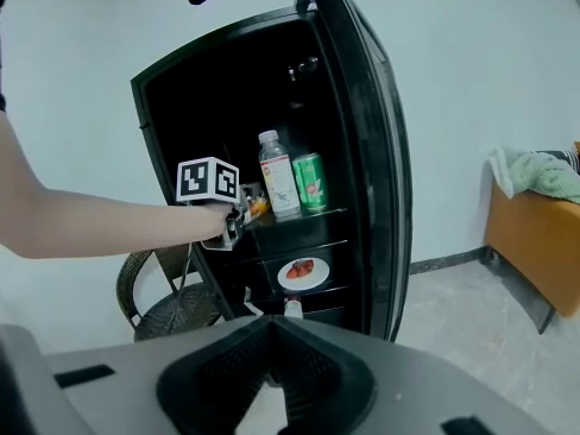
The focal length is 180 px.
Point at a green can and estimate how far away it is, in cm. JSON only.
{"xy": [308, 166], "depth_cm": 34.6}
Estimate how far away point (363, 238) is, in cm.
30.6
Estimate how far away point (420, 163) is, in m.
0.66
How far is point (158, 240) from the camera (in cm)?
22.0
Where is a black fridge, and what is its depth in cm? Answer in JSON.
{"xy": [306, 71], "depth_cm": 24.8}
